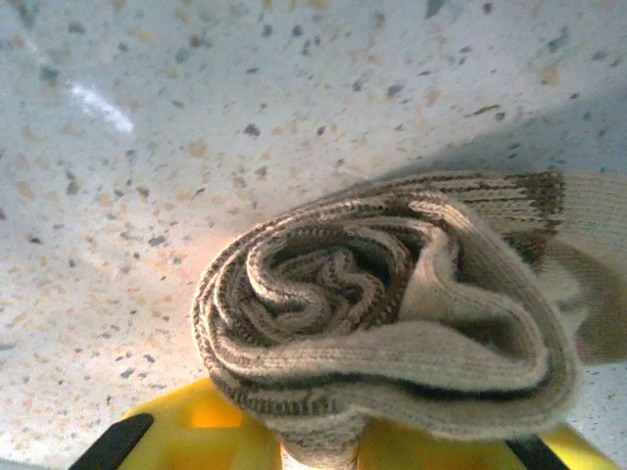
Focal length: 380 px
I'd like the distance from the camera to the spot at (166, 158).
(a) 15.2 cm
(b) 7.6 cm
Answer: b
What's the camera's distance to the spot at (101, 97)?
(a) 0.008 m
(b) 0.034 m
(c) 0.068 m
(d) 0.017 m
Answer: c
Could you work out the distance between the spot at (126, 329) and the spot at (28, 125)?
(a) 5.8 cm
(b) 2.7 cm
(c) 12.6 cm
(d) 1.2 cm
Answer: a
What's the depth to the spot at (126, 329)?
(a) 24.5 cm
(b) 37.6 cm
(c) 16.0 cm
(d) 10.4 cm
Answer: d
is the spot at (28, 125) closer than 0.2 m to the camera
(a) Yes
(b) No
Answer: a
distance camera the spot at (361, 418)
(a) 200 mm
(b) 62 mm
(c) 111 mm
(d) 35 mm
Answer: b
